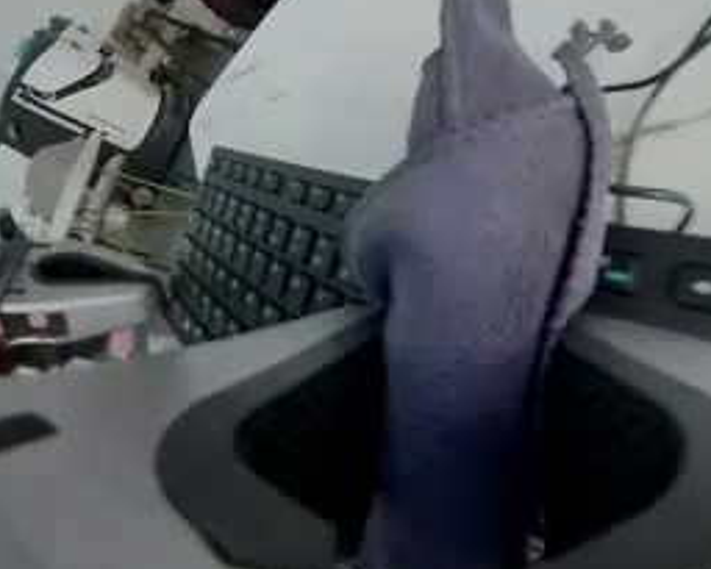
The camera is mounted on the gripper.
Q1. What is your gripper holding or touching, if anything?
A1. My gripper is holding a piece of purplish-grey fabric.

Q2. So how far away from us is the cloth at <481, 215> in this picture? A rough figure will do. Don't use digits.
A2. Eighty-four millimetres

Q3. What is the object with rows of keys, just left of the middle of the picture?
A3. It is a black computer keyboard.

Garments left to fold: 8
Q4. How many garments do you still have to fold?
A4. I have 8 garments left to fold.

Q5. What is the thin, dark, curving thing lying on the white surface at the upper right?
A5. A black cable

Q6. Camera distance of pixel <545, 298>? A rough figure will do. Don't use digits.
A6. Eighty-five millimetres

